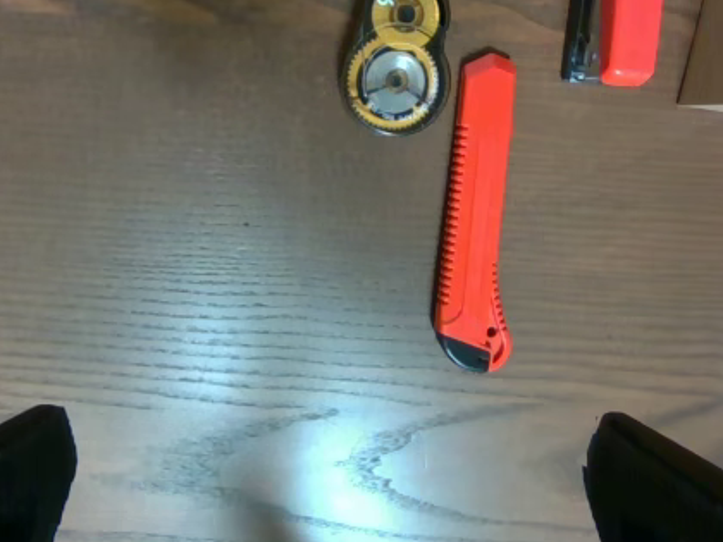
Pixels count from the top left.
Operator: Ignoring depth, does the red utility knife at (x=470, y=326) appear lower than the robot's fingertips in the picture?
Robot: no
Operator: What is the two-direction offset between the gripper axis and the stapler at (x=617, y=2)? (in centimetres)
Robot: 11.4 centimetres right, then 6.1 centimetres up
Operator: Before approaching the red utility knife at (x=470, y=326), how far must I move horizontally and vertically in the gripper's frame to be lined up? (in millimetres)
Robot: 68 millimetres right, then 80 millimetres down
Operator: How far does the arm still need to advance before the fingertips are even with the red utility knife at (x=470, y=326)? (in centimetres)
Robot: approximately 15.0 centimetres
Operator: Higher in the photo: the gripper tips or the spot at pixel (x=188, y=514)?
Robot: the gripper tips
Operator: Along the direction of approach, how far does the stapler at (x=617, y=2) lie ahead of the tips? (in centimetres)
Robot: approximately 16.6 centimetres
